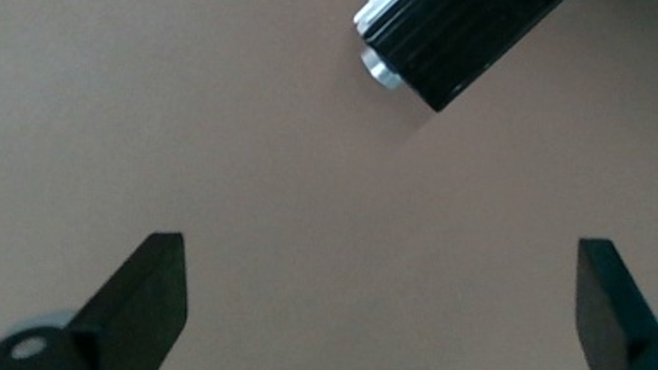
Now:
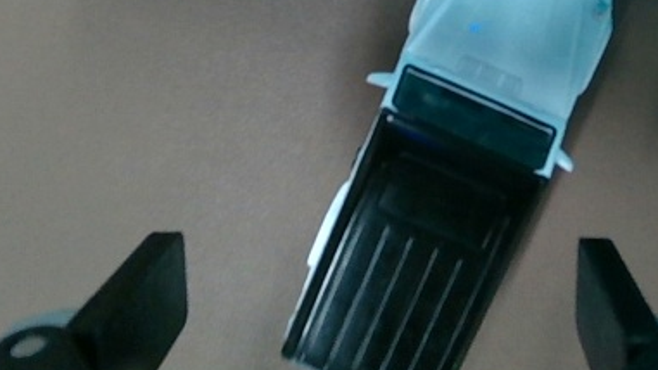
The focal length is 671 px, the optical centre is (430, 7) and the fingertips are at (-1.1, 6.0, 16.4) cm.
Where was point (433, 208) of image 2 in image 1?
out of view
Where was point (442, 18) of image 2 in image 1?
out of view
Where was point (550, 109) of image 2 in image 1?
out of view
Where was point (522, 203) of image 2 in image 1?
out of view
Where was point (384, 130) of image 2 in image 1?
out of view
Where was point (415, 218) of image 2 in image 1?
out of view
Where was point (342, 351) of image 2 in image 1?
[404, 48]
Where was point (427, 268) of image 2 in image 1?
[481, 13]
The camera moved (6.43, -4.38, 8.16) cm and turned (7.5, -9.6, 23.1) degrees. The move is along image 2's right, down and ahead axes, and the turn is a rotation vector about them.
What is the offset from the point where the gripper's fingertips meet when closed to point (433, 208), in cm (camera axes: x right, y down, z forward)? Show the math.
Same point in image 1: out of view, so can't triangulate
Depth by eye ≈ 15.9 cm
Right of the camera = (x − centre x) × depth ÷ focal length = (433 − 430) × 15.9 ÷ 671 = 0.1 cm
Down from the camera = (y − centre y) × depth ÷ focal length = (208 − 7) × 15.9 ÷ 671 = 4.8 cm
Offset = (right, down, depth) − fingertips = (0.1, 4.8, 15.9) − (-1.1, 6.0, 16.4) = (1.2, -1.2, -0.5) cm
Between the fingers? maybe
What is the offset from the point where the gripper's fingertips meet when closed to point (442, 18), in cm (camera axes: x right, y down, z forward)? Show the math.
Same point in image 1: out of view, so can't triangulate
Depth by eye ≈ 17.0 cm
Right of the camera = (x − centre x) × depth ÷ focal length = (442 − 430) × 17.0 ÷ 671 = 0.3 cm
Down from the camera = (y − centre y) × depth ÷ focal length = (18 − 7) × 17.0 ÷ 671 = 0.3 cm
Offset = (right, down, depth) − fingertips = (0.3, 0.3, 17.0) − (-1.1, 6.0, 16.4) = (1.4, -5.7, 0.6) cm
Between the fingers? no
